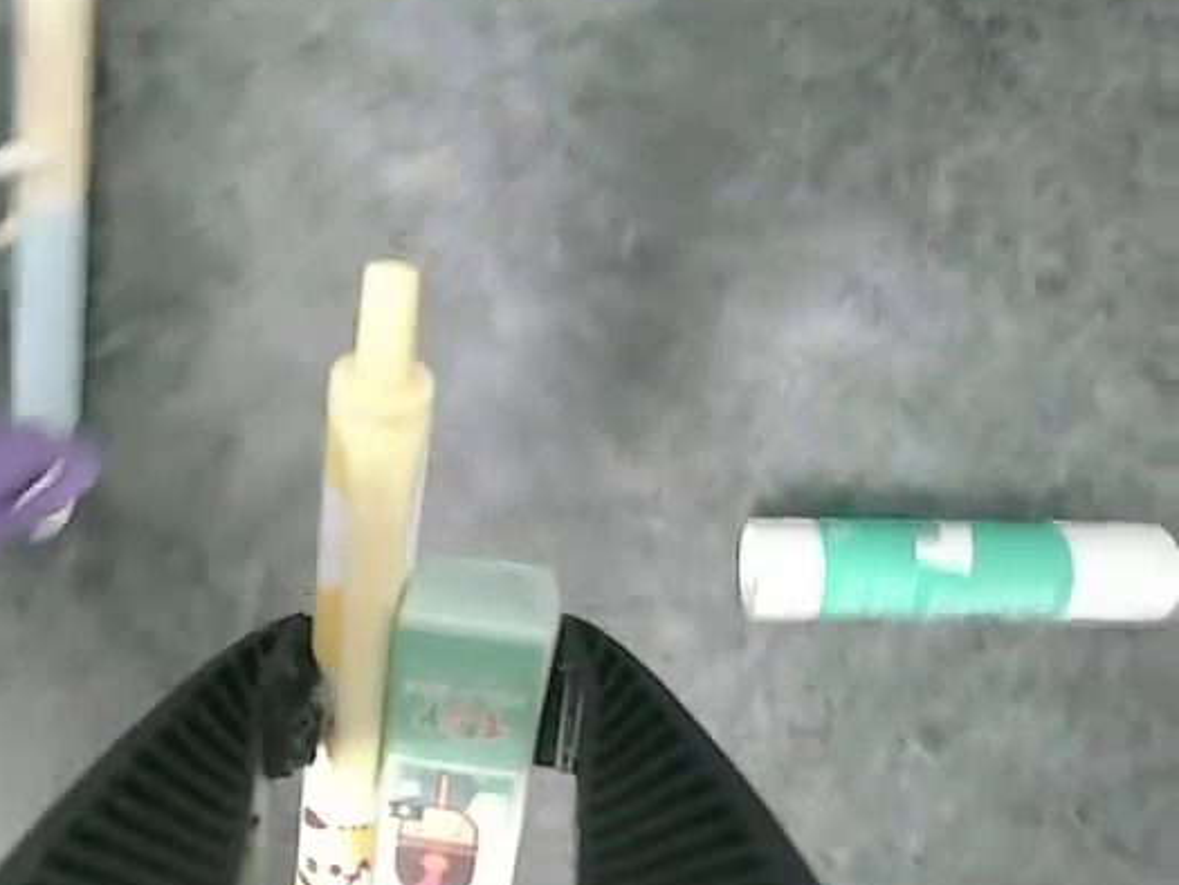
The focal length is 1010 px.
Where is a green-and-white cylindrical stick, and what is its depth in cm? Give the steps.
Pixel: (955, 571)
Edges: (957, 615), (958, 521)
Apparent size = √((958 − 957)² + (615 − 521)²) = 94 px
Physical size ≈ 1.9 cm
Depth = focal length × physical size / apparent size = 1010 × 1.9 / 94 = 20.4 cm
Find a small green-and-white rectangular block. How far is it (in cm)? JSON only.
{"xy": [461, 715], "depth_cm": 12.5}
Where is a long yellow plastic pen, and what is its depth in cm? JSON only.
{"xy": [376, 445], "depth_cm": 11.4}
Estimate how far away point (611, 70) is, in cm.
18.6
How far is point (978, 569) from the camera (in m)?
0.197
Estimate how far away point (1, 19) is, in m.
0.188
